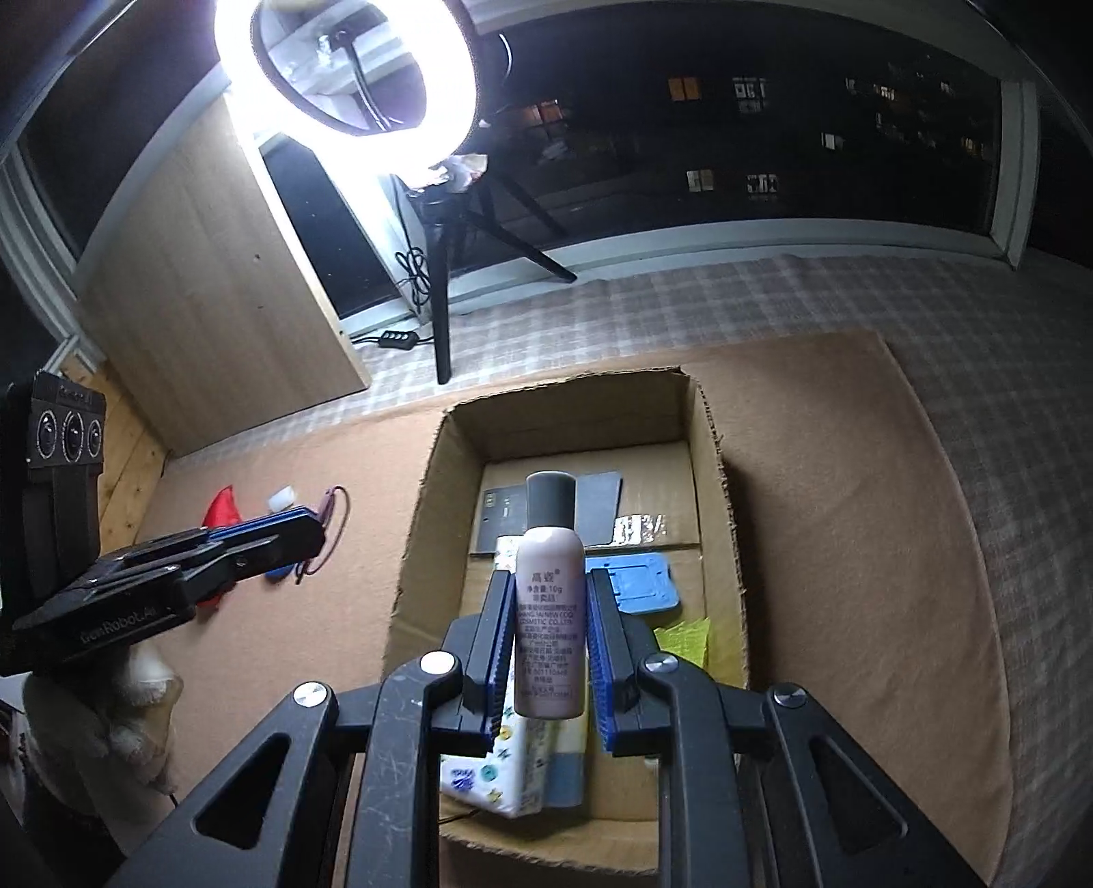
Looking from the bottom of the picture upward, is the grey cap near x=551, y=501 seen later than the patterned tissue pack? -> yes
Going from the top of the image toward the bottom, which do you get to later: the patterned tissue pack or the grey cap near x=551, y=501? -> the patterned tissue pack
